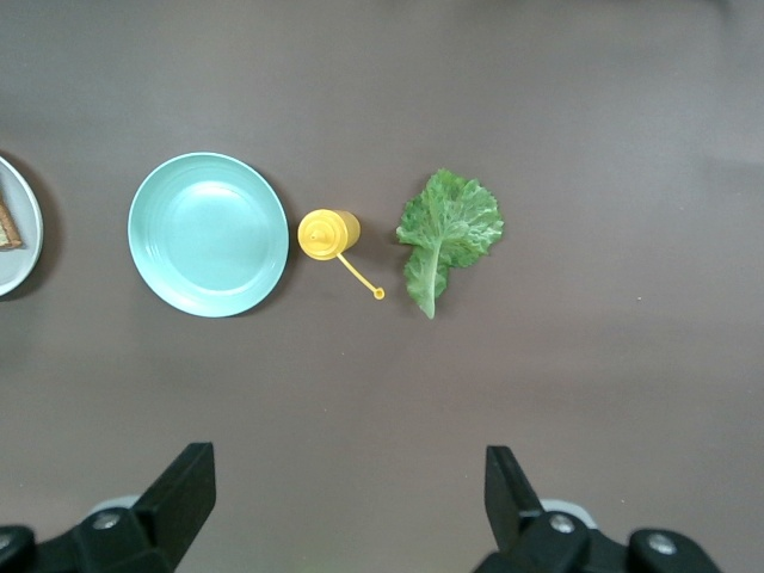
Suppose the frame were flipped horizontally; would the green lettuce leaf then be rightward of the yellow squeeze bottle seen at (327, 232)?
No
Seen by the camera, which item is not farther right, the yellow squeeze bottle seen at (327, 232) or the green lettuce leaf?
The yellow squeeze bottle
